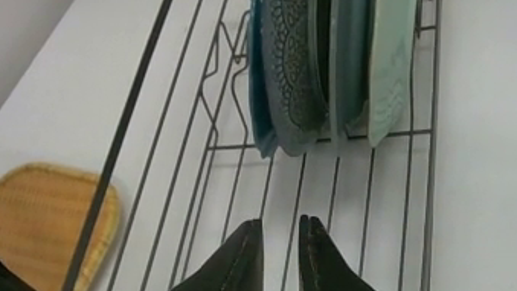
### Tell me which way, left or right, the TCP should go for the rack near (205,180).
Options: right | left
left

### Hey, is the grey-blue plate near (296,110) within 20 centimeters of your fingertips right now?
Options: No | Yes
No

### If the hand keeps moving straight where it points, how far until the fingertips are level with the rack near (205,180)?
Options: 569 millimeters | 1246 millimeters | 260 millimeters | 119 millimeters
260 millimeters

